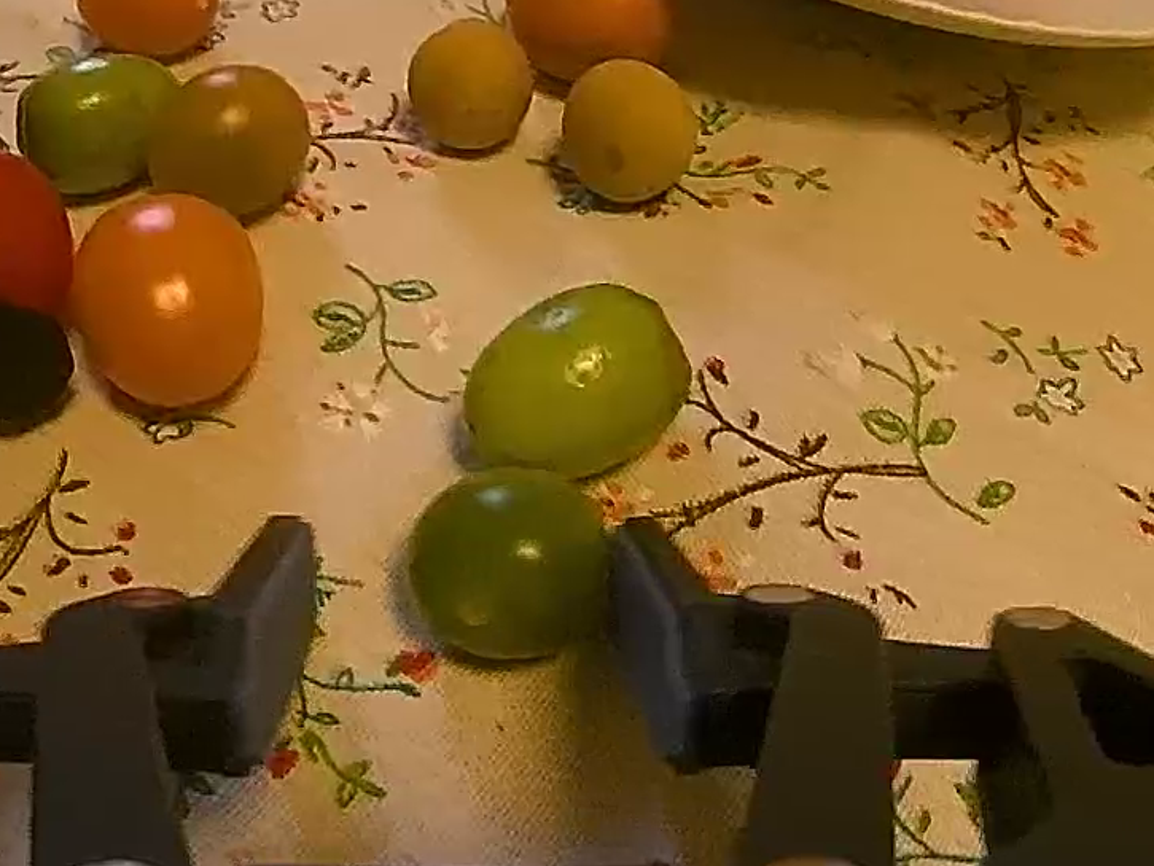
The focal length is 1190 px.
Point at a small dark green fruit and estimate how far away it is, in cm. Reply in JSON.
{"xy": [510, 564], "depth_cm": 15.1}
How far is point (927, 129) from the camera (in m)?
0.235
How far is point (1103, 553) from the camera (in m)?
0.166
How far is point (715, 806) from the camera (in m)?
0.143
